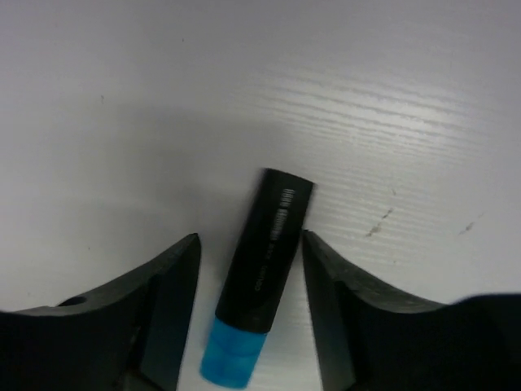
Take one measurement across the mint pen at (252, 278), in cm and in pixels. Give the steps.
Actual size ≈ 2.6 cm
Endpoints: (229, 271), (283, 289)
Size in the image = √((283 - 229)² + (289 - 271)²) = 57 px
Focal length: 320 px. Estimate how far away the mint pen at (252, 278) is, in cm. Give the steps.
Distance = focal length × actual size / size in the image = 320 × 2.6 / 57 = 14.6 cm
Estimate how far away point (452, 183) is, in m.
0.15
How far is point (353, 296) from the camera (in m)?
0.08
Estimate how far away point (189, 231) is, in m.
0.15
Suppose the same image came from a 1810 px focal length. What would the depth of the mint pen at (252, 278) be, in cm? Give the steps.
Distance = focal length × actual size / size in the image = 1810 × 2.6 / 57 = 82.6 cm
